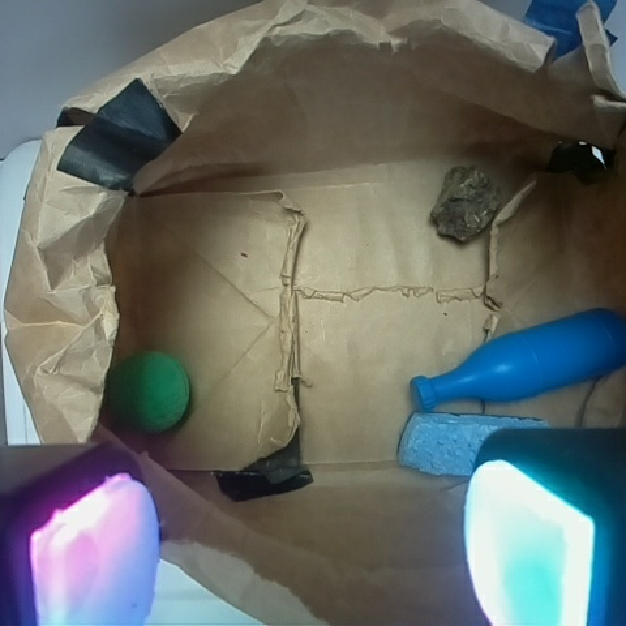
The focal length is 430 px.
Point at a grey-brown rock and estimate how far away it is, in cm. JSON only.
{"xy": [468, 201], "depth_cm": 21.3}
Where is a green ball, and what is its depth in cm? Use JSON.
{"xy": [150, 390], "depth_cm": 20.1}
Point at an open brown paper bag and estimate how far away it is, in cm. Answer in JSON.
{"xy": [227, 118], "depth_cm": 20.2}
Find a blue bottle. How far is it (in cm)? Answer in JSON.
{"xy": [527, 359], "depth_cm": 20.1}
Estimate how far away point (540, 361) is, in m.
0.201
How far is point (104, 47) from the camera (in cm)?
18.1
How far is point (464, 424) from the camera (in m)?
0.206
